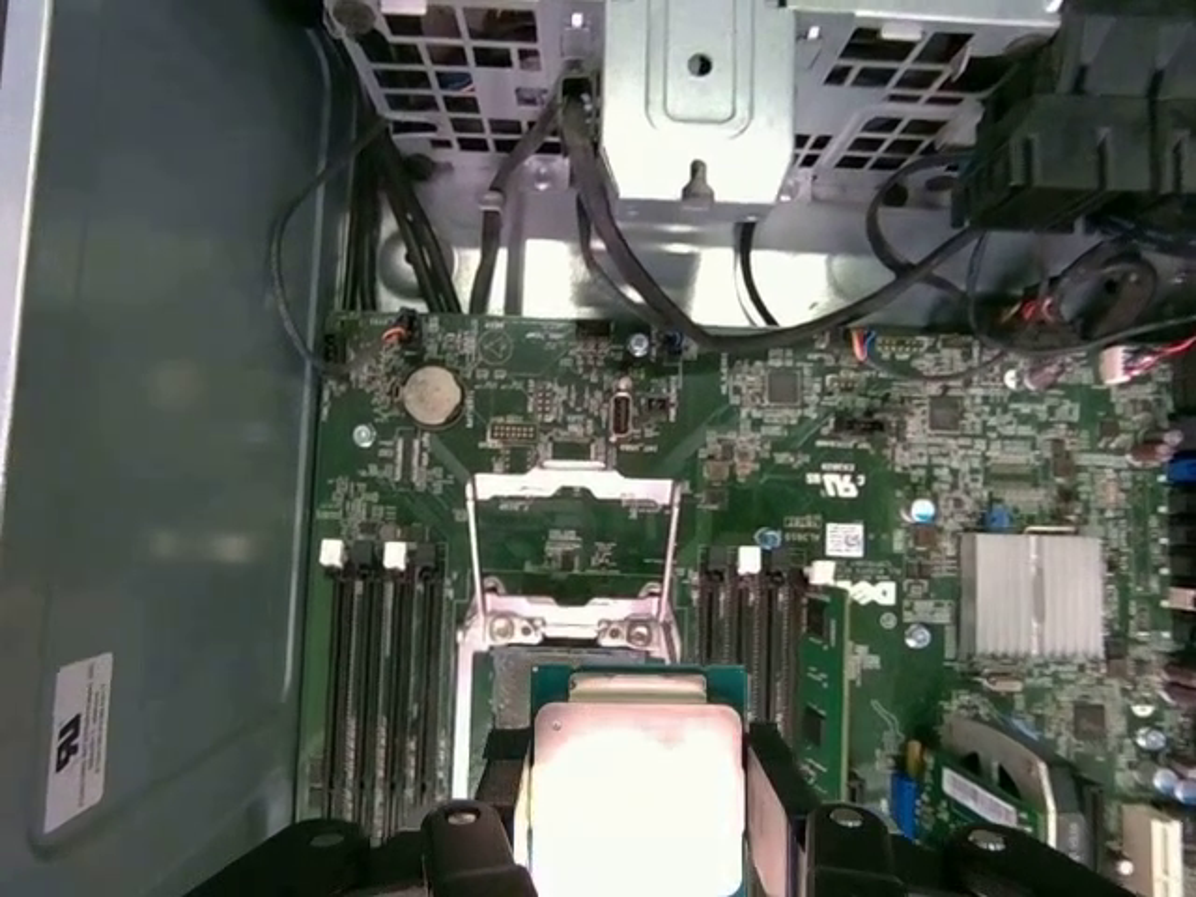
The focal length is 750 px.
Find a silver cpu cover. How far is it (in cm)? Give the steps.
Pixel: (1032, 602)
Edges: (964, 595), (1104, 597)
Apparent span = √((1104 - 964)² + (597 - 595)²) = 140 px
Physical span ≈ 4.8 cm
Depth = focal length × physical span / apparent span = 750 × 4.8 / 140 = 25.7 cm
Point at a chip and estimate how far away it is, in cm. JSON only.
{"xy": [782, 382], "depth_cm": 26.3}
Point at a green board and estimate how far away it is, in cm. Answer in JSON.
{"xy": [795, 443], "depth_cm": 26.1}
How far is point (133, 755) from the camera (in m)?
0.158
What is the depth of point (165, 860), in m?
0.174
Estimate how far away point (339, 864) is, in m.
0.097
